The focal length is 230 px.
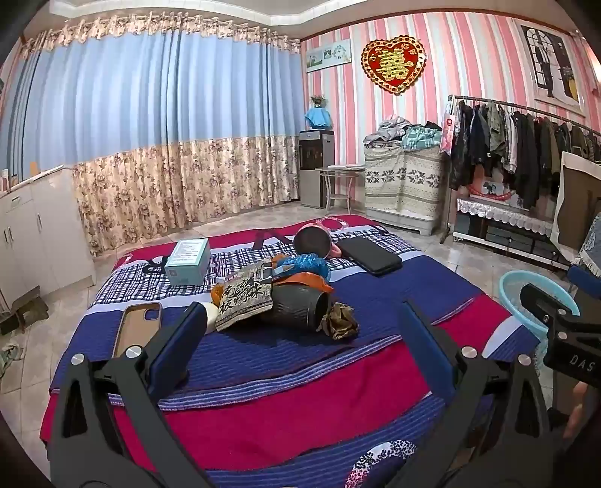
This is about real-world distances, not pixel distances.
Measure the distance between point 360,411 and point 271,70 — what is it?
3282mm

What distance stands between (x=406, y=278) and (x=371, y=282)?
0.07m

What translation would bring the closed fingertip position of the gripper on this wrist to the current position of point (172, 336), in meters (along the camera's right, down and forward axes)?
(-0.049, 0.002, -0.058)

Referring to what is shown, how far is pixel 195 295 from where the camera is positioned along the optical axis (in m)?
0.36

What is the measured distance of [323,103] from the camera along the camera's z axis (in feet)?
8.99

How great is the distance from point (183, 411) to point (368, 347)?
22.8 centimetres

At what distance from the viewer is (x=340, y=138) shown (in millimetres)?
2785

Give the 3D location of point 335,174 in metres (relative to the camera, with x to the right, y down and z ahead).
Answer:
(0.423, -0.779, 2.716)

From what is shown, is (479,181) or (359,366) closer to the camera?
(359,366)

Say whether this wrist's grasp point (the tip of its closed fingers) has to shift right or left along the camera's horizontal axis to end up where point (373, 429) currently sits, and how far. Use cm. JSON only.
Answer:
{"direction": "right", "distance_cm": 6.9}

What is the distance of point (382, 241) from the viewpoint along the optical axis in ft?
1.76

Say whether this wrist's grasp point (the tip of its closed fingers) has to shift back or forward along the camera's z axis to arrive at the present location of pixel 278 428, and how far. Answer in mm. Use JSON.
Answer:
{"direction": "forward", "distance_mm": 33}

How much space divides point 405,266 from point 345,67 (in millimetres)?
2982

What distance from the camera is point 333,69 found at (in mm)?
2467

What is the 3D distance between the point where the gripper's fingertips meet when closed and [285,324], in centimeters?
16.7

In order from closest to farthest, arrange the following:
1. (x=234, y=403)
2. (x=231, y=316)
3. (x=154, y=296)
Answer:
(x=234, y=403) < (x=231, y=316) < (x=154, y=296)

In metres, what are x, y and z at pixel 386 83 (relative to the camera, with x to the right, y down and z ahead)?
(0.990, -1.787, 2.101)

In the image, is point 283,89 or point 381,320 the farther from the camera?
point 283,89

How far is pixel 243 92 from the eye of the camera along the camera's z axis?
2301 mm

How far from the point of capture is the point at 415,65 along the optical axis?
1.77m

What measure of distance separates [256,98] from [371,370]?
296.0 cm

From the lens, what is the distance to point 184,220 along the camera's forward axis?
2268 mm

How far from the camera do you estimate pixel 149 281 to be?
0.39 m

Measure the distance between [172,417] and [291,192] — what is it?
3121 millimetres

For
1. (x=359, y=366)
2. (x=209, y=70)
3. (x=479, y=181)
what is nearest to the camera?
(x=359, y=366)

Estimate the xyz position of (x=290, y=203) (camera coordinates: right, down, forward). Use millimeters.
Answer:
(-145, -495, 3212)
